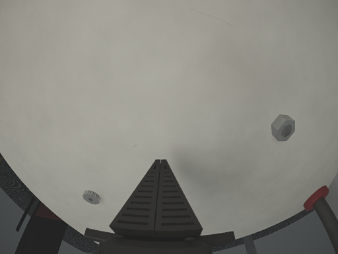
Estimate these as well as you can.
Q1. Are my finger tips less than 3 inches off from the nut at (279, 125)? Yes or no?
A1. no

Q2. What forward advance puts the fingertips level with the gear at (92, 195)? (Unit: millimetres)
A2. about 16 millimetres

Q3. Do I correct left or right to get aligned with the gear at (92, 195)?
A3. left

